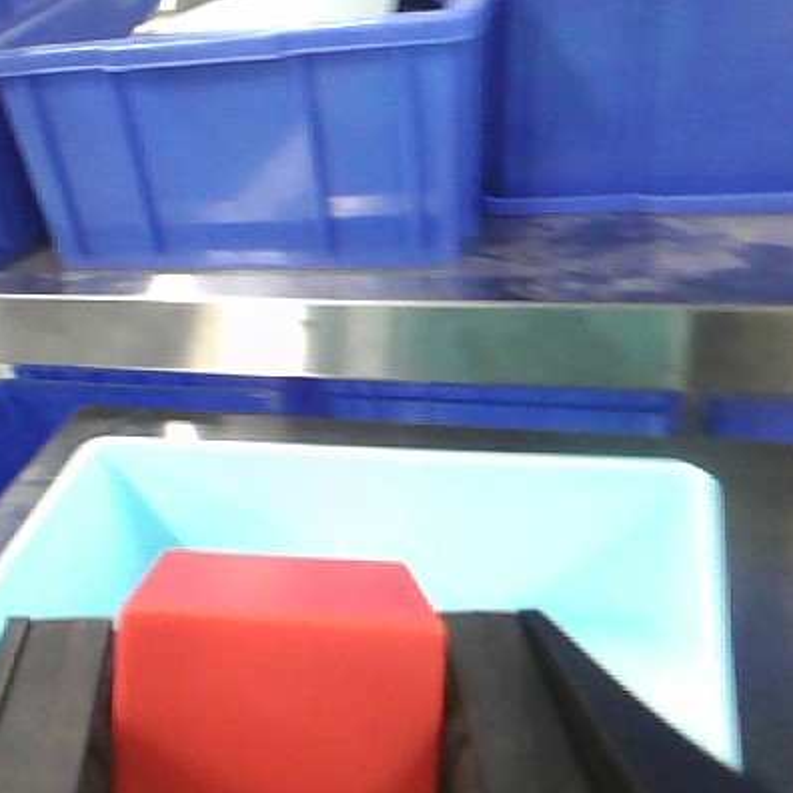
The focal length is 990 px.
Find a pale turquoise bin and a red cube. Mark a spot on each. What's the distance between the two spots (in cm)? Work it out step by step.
Pale turquoise bin: at (631, 545), depth ≈ 47.3 cm
Red cube: at (275, 747), depth ≈ 10.3 cm
Difference across the image ≈ 17.6 cm
Depth difference = 47.3 − 10.3 = 37.0 cm
Straight-line distance = √(difference across the image² + depth difference²) = √(17.6² + 37.0²) = 41.0 cm
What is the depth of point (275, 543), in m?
0.546
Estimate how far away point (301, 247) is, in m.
0.702
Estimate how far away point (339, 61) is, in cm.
62.1
